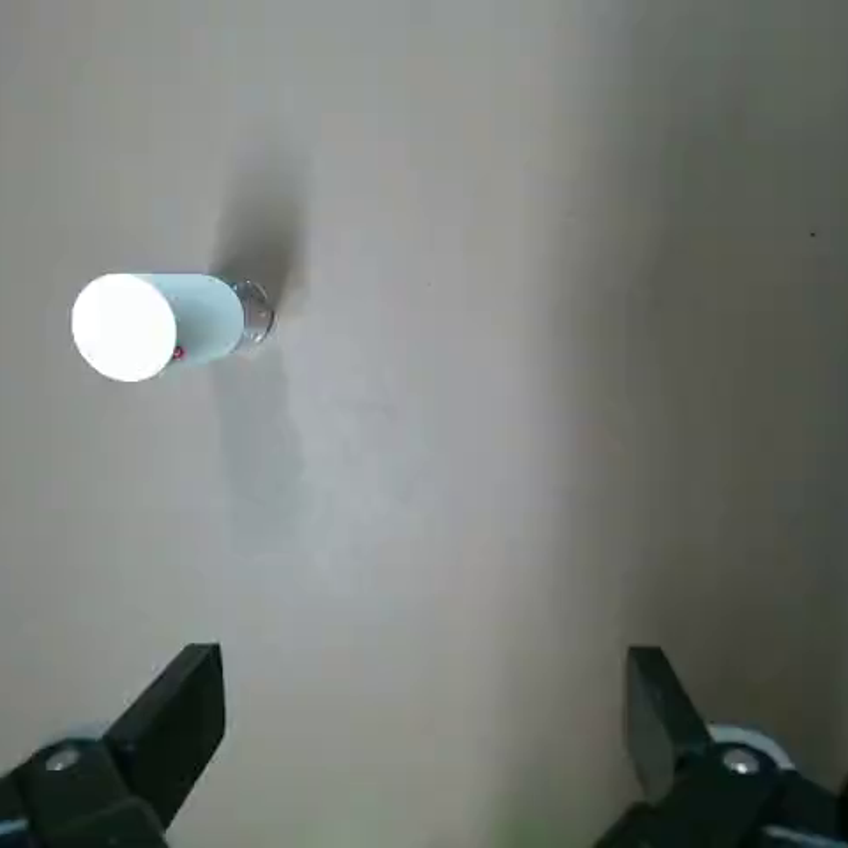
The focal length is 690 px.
(1) What advance is still needed to bring the fingertips level with the white cap at column 122, row 322? Roughly is fine. Don't use digits.
Solution: Two hundred thirty-three millimetres
(2) what's the side-to-side gap from the fingers to the white cap at column 122, row 322
Roughly is fine. Don't use digits.
Solution: Left by one hundred eighty-seven millimetres
